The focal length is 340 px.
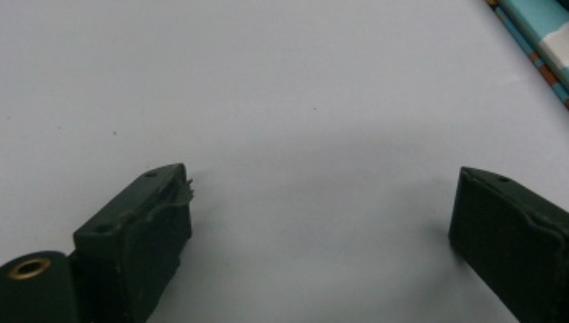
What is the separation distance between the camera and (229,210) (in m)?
0.100

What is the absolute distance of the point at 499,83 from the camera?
0.412 feet

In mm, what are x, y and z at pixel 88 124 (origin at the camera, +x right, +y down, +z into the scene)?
(-67, -13, 116)

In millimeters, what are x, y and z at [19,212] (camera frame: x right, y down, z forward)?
(-79, 15, 101)

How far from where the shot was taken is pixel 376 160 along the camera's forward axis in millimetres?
109

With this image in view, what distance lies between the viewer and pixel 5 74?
0.128 metres

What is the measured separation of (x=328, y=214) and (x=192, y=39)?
9.0cm

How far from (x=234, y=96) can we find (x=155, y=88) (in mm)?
29

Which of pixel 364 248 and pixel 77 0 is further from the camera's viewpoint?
pixel 77 0

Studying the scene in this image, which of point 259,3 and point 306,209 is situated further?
point 259,3

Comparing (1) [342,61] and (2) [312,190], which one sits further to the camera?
(1) [342,61]

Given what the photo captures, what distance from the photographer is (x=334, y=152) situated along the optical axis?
0.362ft

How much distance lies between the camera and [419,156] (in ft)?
0.361

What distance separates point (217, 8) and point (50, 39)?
0.069 m

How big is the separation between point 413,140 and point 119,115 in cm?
10.1

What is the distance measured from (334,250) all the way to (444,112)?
6.5cm

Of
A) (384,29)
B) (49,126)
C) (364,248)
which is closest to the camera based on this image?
(364,248)

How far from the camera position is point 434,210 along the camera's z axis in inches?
3.87

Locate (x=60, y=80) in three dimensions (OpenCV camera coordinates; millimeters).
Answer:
(-84, -30, 127)

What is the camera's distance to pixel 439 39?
0.137 metres

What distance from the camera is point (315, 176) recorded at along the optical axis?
4.15 inches

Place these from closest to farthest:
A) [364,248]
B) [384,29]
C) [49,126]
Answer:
[364,248] < [49,126] < [384,29]

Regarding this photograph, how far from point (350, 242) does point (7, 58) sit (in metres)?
0.147
